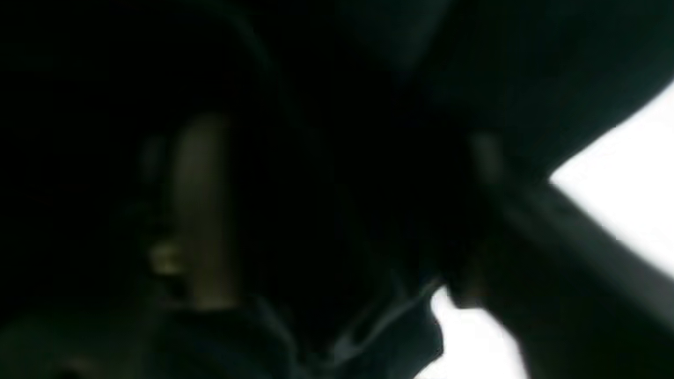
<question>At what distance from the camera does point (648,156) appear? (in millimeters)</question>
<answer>Roughly 175 mm.</answer>
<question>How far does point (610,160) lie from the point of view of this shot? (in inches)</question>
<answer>Roughly 7 in.</answer>
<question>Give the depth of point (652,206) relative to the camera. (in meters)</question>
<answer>Roughly 0.18 m.</answer>
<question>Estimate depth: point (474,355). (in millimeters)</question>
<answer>Roughly 202 mm.</answer>
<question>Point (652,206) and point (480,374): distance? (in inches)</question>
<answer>Roughly 4 in.</answer>
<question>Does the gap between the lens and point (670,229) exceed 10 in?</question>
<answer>No.</answer>
